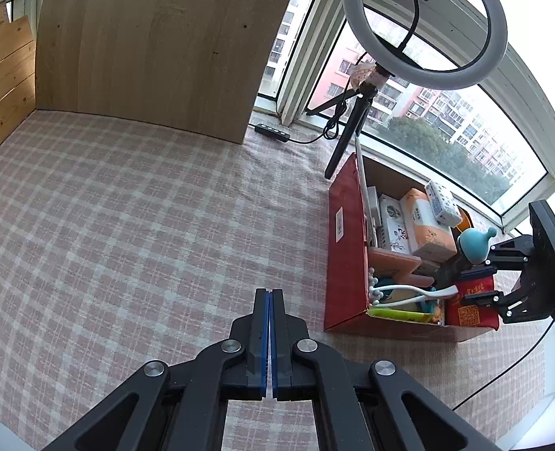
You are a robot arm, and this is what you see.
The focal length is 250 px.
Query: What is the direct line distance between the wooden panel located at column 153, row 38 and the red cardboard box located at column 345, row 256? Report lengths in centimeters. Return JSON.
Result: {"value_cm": 45.1}
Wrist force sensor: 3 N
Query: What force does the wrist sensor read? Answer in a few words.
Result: 3 N
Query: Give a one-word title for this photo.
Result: Clutter
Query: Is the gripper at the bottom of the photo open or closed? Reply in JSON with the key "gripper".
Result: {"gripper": "closed"}
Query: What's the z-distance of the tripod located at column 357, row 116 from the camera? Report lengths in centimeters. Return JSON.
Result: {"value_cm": 38.1}
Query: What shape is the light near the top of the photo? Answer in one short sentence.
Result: The light is shaped like a ring.
